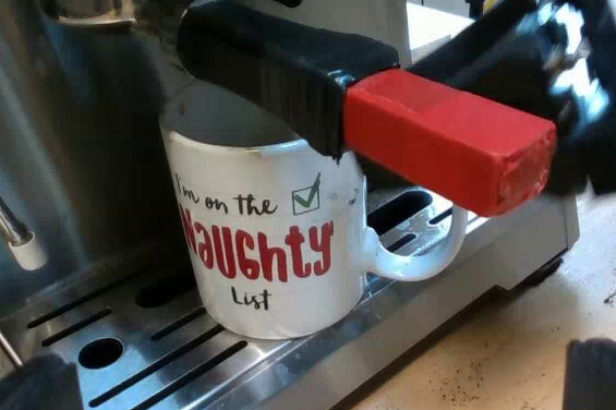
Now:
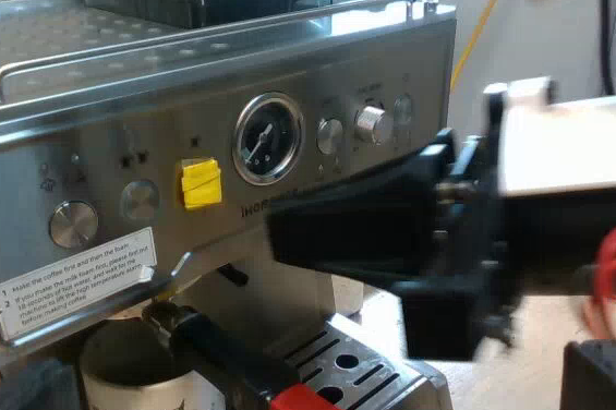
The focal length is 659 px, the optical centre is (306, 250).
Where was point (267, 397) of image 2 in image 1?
[341, 80]
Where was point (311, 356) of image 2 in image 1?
hidden
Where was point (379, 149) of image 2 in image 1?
out of view
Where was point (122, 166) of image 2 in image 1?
out of view
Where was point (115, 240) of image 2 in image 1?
out of view
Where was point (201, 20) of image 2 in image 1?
out of view
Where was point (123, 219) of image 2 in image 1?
out of view
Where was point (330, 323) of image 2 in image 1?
hidden
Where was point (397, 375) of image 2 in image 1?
hidden
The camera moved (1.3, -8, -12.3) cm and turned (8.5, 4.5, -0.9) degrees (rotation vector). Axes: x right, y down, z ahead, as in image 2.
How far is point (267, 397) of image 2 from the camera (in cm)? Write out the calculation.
Same point in image 1: (341, 80)
Lens distortion: small
Corrected for the turn = (341, 80) rotated by (-8.5, -4.5, 0.9) degrees = (291, 181)
Disparity in y = 181 - 397 = -216 px
Pixels from centre = 181 - 250 = -69 px
Depth = (focal length × move down - pixels from centre × move ahead) / disparity = (659 × (-8) - (-69) × (-12.3)) / (-216) = (-5272 - 848.7) / (-216) = -6120.7 / (-216) = 28.3 cm
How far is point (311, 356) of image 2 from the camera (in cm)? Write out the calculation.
Same point in image 1: hidden, so can't triangulate
Estimated depth ≈ 52.8 cm
